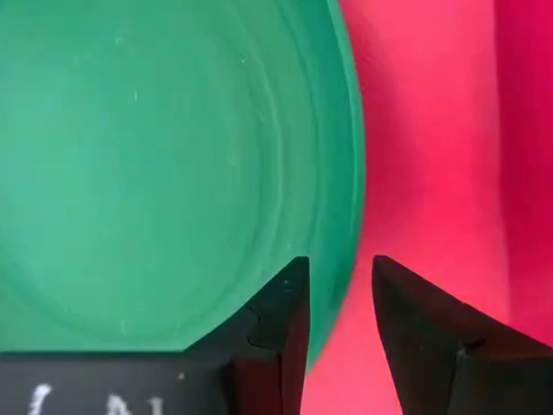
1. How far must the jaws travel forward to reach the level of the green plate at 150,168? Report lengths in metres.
0.056 m
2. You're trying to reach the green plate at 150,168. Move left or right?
left
